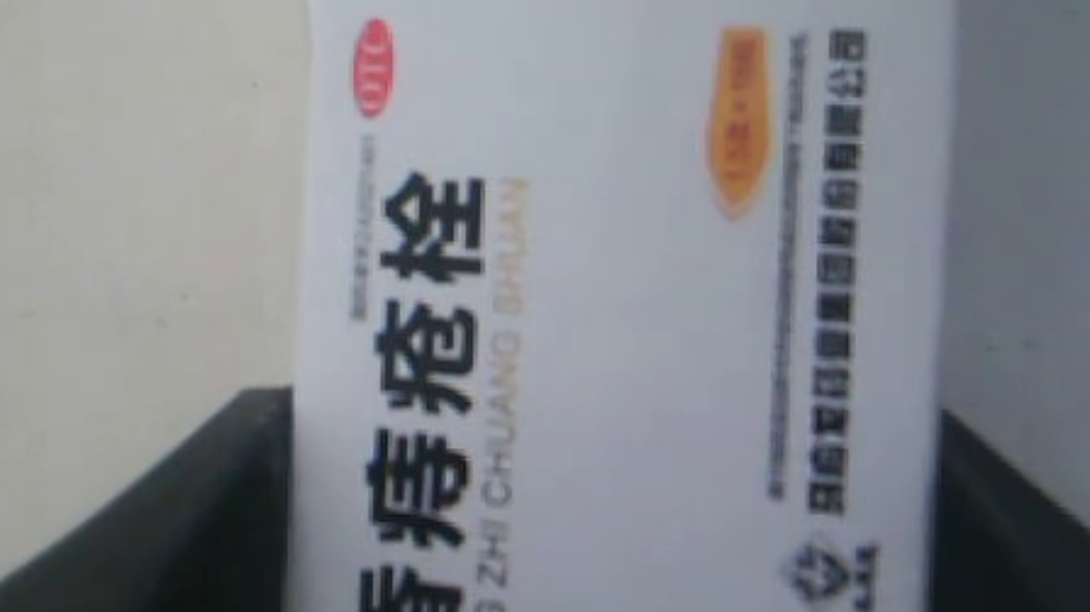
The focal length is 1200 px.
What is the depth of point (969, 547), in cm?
9.4
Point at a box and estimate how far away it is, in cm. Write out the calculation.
Location: (618, 420)
Edges: (301, 354), (932, 381)
Size in the image = sqrt((932 - 301)^2 + (381 - 354)^2) = 632 px
Physical size: about 5.7 cm
Depth = focal length * physical size / size in the image = 1200 * 5.7 / 632 = 10.8 cm
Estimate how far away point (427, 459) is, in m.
0.110
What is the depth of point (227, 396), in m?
0.255
